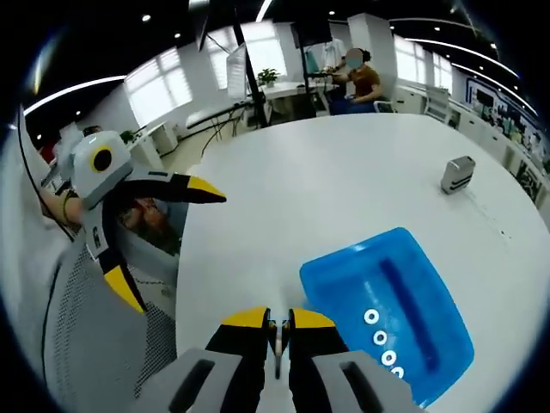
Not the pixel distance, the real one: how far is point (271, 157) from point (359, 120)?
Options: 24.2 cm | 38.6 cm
38.6 cm
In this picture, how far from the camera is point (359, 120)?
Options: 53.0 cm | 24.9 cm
53.0 cm
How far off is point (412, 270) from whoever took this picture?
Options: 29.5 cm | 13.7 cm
13.7 cm
